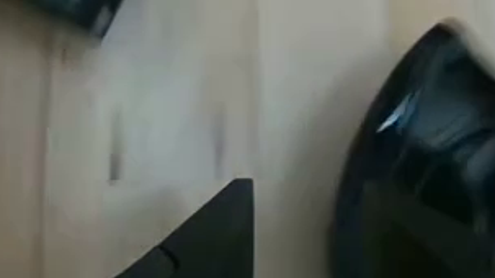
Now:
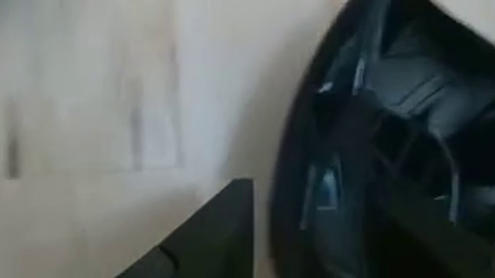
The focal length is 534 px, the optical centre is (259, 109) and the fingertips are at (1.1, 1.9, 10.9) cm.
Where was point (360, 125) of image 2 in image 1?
[417, 161]
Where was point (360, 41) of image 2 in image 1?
[415, 87]
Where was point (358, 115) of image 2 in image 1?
[416, 152]
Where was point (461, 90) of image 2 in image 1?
out of view
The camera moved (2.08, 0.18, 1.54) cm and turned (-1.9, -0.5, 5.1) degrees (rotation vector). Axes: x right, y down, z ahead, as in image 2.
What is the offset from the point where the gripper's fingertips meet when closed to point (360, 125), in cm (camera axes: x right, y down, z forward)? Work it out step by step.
In image 1: (417, 161)
Lens distortion: small
Without the rotation = (417, 161) rotated by (1.9, 0.5, -5.1) degrees = (425, 129)
Disparity in x = 425 - 360 = 65 px
Pixels from centre = 425 - 259 = 166 px
Depth = (focal length * move right - pixels from centre * move ahead) / disparity = (534 * 2.08 - 166 * 1.54) / 65 = (1110.72 - 255.64) / 65 = 855.08 / 65 = 13.2 cm
Right of the camera = (x - centre x) * depth / focal length = (360 - 259) * 13.2 / 534 = 2.5 cm
Down from the camera = (y - centre y) * depth / focal length = (125 - 109) * 13.2 / 534 = 0.4 cm
From the fingertips = (right, down, depth) - fingertips = (2.5, 0.4, 13.2) - (1.1, 1.9, 10.9) = (1.4, -1.5, 2.3) cm
If I closed now, would that point be between the fingertips? no
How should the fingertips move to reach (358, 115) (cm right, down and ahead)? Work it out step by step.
In image 1: (416, 152)
Lens distortion: small
Without the rotation = (416, 152) rotated by (1.9, 0.5, -5.1) degrees = (423, 120)
Disparity in x = 423 - 358 = 65 px
Pixels from centre = 423 - 259 = 164 px
Depth = (focal length * move right - pixels from centre * move ahead) / disparity = (534 * 2.08 - 164 * 1.54) / 65 = (1110.72 - 252.56) / 65 = 858.16 / 65 = 13.2 cm
Right of the camera = (x - centre x) * depth / focal length = (358 - 259) * 13.2 / 534 = 2.4 cm
Down from the camera = (y - centre y) * depth / focal length = (115 - 109) * 13.2 / 534 = 0.1 cm
From the fingertips = (right, down, depth) - fingertips = (2.4, 0.1, 13.2) - (1.1, 1.9, 10.9) = (1.3, -1.8, 2.3) cm
If I closed now, would that point be between the fingertips? no
